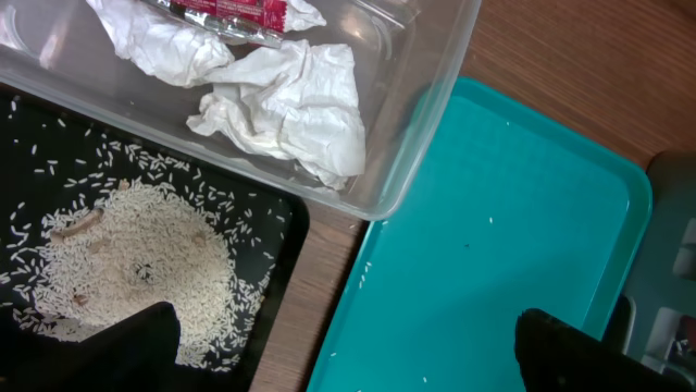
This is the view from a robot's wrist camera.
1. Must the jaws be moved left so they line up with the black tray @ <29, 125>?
yes
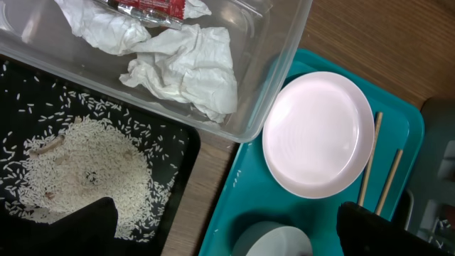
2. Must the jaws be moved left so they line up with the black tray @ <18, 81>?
yes
